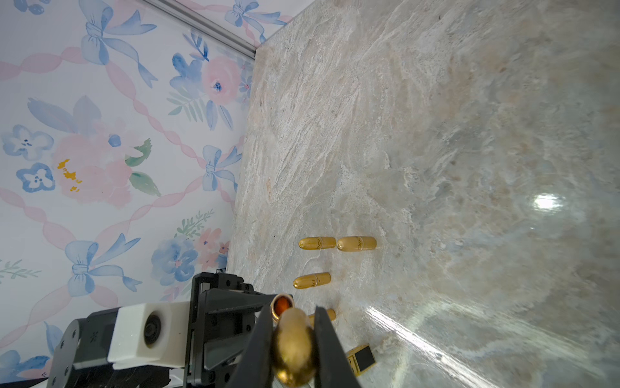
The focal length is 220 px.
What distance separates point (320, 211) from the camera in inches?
16.12

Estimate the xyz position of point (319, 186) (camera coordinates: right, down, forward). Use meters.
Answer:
(0.043, -0.015, 0.417)

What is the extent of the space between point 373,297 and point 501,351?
0.135m

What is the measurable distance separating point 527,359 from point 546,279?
2.70 inches

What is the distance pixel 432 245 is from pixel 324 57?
38.0 cm

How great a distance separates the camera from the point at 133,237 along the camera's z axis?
0.621m

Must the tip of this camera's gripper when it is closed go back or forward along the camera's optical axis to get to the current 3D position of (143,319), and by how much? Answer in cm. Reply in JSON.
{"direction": "forward", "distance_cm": 5.2}

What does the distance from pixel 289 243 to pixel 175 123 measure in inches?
19.13

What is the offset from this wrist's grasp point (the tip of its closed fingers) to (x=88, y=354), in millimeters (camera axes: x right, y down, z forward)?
(-131, 43, 41)

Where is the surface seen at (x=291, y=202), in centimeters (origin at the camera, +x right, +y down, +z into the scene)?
(-1.1, 1.8, 48.0)

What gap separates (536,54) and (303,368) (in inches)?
12.45

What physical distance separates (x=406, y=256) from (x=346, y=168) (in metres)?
0.158

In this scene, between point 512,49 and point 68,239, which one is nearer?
point 512,49

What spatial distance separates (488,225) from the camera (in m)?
0.221

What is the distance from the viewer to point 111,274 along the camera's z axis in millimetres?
601

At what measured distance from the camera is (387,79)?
0.325 m

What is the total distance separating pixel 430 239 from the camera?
261 mm

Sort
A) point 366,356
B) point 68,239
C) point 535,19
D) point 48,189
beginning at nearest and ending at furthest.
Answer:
point 535,19, point 366,356, point 48,189, point 68,239

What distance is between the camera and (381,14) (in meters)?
0.343

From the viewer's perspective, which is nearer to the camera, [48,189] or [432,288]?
[432,288]

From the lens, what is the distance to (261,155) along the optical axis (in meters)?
0.611

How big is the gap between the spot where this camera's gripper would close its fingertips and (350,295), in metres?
0.277

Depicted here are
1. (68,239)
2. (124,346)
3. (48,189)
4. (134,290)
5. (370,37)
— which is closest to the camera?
(124,346)

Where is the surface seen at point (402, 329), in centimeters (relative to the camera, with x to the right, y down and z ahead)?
(13.5, 16.1, 27.5)

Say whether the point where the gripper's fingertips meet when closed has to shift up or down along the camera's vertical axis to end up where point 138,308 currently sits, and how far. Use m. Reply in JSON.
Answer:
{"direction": "down", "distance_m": 0.022}

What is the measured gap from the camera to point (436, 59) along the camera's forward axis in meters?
0.274

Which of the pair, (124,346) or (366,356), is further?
(366,356)
